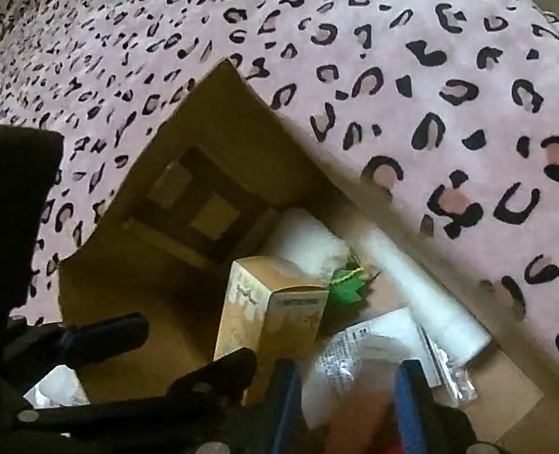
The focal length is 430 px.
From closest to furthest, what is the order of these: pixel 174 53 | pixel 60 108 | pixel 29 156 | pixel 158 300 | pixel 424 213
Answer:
1. pixel 29 156
2. pixel 158 300
3. pixel 424 213
4. pixel 174 53
5. pixel 60 108

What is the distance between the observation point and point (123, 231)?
219 mm

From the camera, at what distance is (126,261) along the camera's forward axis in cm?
23.5

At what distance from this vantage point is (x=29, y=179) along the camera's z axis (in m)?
0.080

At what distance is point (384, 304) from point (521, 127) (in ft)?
0.573

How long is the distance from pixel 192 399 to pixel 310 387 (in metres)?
0.152

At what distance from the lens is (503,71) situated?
321 millimetres

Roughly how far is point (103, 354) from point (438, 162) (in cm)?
26.5

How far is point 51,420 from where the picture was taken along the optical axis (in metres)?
0.104

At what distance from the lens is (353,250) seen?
1.020ft

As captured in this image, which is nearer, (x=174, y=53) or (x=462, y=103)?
(x=462, y=103)

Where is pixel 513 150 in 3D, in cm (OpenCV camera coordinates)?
(17.4, -6.1, 28.8)

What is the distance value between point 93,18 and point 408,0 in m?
0.700

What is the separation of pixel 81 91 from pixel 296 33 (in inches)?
16.28

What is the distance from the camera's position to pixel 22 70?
0.885 m

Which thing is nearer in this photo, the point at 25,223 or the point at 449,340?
the point at 25,223

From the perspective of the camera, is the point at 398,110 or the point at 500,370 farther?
the point at 398,110

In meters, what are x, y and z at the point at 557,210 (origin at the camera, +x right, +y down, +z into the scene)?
(0.193, -0.014, 0.258)

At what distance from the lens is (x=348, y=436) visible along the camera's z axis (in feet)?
0.762

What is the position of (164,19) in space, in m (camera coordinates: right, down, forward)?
(-0.199, -0.340, 0.638)

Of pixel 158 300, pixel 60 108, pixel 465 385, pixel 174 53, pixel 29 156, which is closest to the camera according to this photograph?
pixel 29 156

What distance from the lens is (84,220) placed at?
0.497 m

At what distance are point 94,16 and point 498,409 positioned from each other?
977 mm
